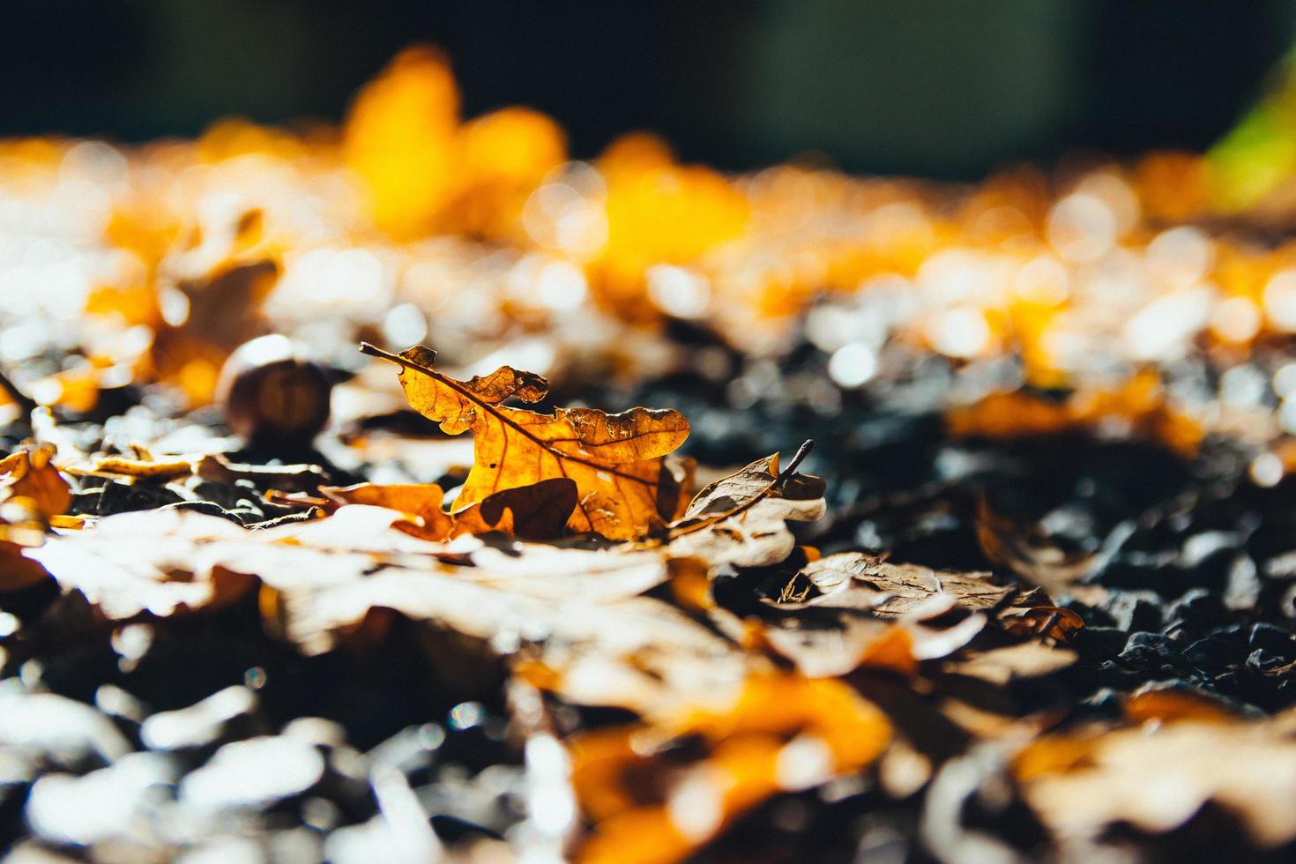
The width across the blurred acorn at (273, 394) works out to 18 mm.
